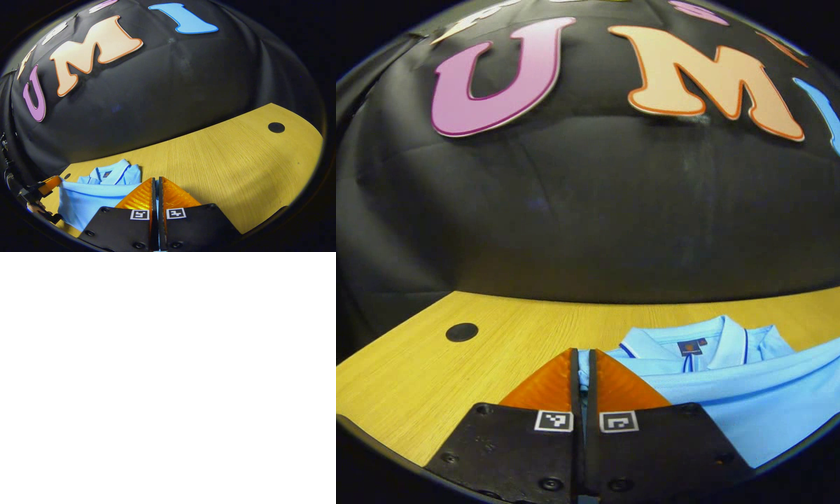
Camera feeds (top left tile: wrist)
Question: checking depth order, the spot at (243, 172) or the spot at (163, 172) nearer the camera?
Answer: spot at (243, 172)

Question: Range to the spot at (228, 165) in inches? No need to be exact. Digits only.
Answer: 8

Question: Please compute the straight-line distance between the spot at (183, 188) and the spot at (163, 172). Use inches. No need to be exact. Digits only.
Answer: 3

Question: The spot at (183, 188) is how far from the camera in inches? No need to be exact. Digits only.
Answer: 7

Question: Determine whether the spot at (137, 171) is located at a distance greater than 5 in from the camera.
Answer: yes

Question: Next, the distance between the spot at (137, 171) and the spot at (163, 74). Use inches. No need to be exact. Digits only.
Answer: 13

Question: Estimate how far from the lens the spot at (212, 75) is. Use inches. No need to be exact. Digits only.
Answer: 12

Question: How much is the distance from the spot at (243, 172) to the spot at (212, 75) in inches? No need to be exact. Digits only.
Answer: 12

